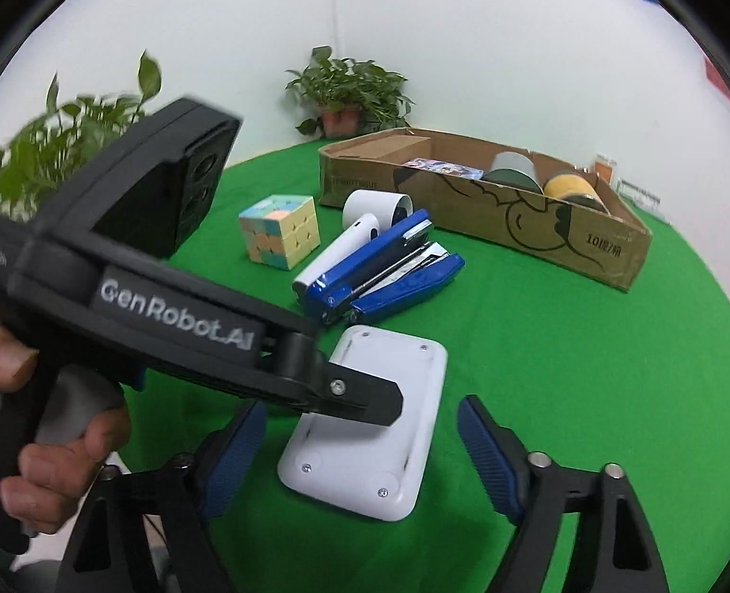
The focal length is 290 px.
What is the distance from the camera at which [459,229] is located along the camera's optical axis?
0.993 feet

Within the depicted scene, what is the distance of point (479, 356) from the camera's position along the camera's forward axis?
0.594 ft

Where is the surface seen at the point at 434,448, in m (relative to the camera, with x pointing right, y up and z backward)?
(0.038, -0.081, -0.139)

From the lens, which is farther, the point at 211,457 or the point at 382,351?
the point at 382,351

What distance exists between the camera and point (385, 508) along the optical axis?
104 mm

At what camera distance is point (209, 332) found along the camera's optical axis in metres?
0.070

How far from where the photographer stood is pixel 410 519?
11.1 centimetres

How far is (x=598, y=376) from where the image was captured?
15.2cm

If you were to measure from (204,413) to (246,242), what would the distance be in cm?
18.7

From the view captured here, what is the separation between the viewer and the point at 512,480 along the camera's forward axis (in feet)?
0.206

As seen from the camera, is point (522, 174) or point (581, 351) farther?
point (522, 174)

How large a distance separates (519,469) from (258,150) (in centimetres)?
111.9

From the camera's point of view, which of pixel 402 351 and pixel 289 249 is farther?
pixel 289 249

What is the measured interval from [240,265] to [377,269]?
16.2 cm

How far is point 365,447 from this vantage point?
0.412 ft

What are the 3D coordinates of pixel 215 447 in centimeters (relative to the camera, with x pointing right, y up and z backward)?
(-4.8, -4.8, -7.6)

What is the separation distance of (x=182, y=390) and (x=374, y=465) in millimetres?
148

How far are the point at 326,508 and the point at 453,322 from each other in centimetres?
15.0

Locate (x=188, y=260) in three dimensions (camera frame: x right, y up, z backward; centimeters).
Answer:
(-22.4, 5.0, -32.3)

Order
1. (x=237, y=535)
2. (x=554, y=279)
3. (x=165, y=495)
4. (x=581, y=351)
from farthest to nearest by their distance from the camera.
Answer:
(x=554, y=279) > (x=581, y=351) > (x=237, y=535) > (x=165, y=495)

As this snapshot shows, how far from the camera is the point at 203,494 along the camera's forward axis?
5.8cm

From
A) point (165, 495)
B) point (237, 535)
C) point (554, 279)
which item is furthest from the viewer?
point (554, 279)

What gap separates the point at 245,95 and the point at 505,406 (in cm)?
109.9
